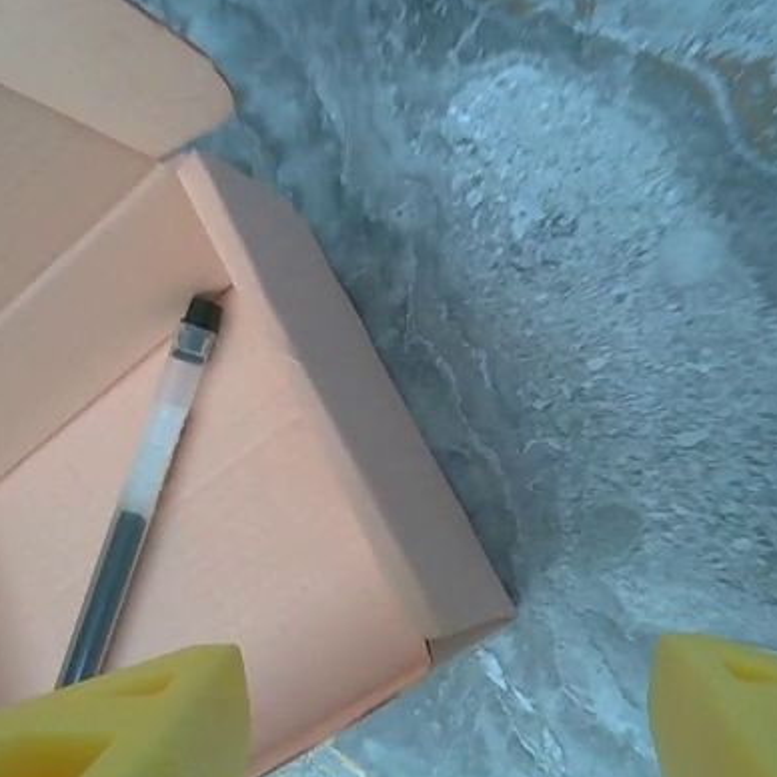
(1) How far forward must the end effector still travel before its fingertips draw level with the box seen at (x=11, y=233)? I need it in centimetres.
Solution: 7.2
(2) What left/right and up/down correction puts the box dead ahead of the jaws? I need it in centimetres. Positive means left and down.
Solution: 8.0, -3.5
